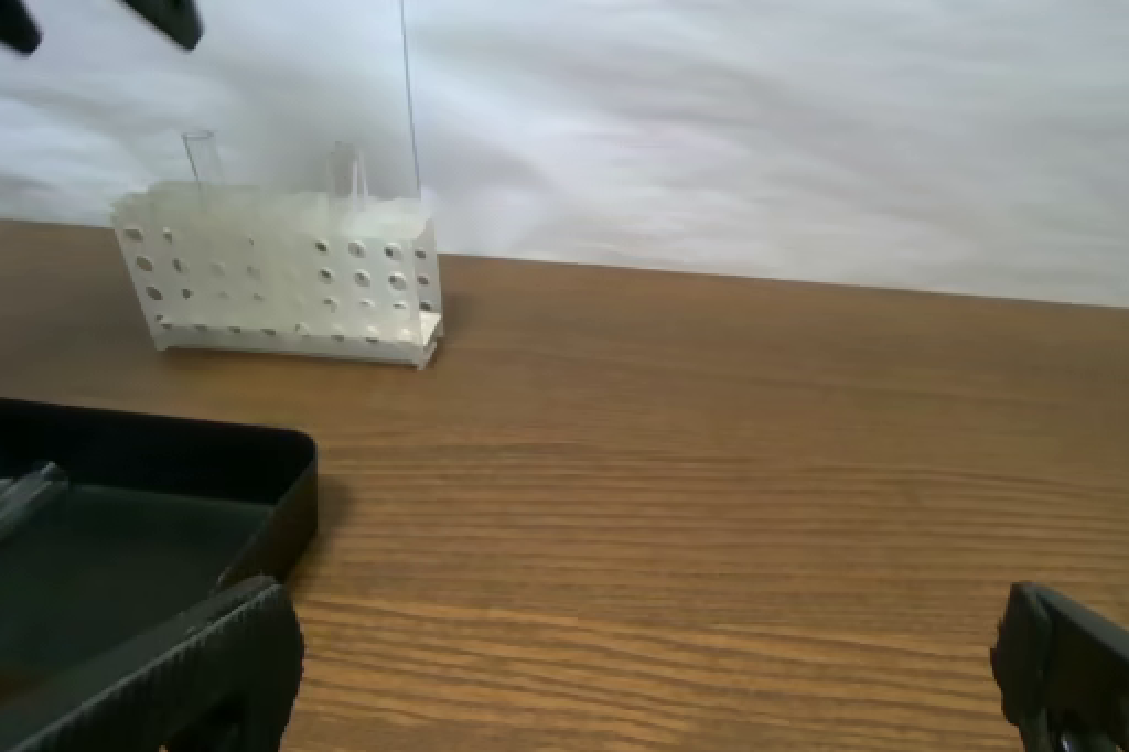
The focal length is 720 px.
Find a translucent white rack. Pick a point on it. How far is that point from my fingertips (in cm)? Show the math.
Where the fingertips would meet: pixel (646, 626), depth: about 9.9 cm
Translucent white rack: pixel (267, 272), depth: about 44.2 cm
Ahead = object depth - fingertip depth = 44.2 - 9.9 = 34.3 cm
Right of the fingertips: about -23.2 cm
Down from the fingertips: about -11.1 cm
Straight-line distance = sqrt(ahead^2 + right^2 + down^2) = sqrt(34.3^2 + (-23.2)^2 + (-11.1)^2) = 42.9 cm
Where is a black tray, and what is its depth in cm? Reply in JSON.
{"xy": [179, 514], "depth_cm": 34.2}
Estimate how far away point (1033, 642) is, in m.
0.089
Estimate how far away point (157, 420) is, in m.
0.332
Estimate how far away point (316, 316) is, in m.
0.456
